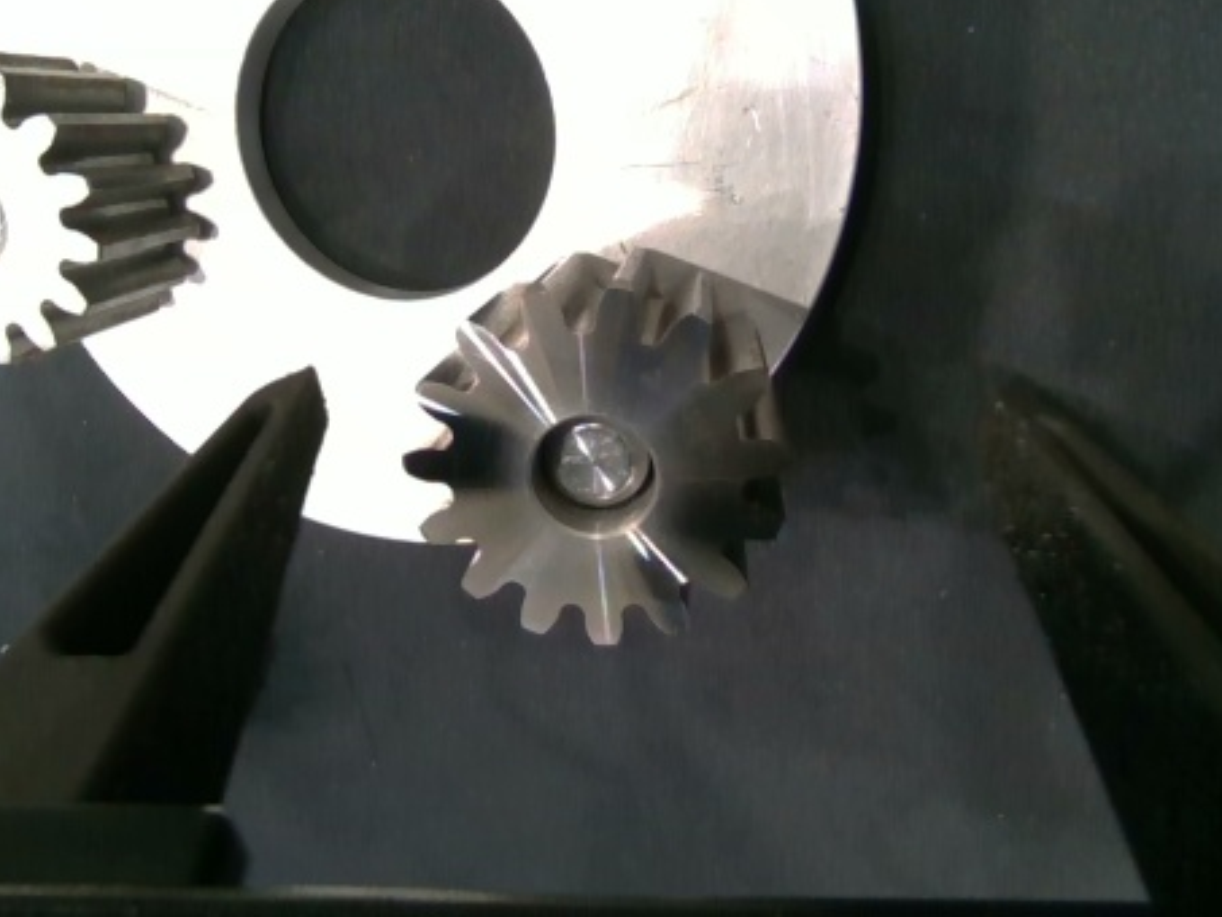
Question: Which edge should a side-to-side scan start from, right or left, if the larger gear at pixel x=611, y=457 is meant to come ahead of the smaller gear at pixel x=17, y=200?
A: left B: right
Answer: B

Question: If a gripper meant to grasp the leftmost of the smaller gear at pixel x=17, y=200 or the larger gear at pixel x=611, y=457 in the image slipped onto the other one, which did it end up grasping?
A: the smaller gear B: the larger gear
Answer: B

